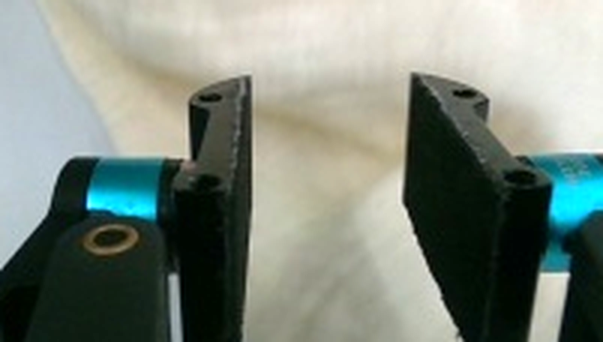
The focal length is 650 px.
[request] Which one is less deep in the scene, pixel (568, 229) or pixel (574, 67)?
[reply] pixel (568, 229)
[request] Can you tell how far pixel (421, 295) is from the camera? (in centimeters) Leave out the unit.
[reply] 14.9
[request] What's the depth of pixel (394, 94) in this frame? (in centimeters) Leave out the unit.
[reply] 16.7
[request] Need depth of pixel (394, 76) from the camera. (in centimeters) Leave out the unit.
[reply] 16.8
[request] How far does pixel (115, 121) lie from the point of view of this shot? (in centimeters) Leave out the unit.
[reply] 17.4
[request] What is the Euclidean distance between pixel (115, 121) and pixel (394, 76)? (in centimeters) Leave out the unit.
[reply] 7.5
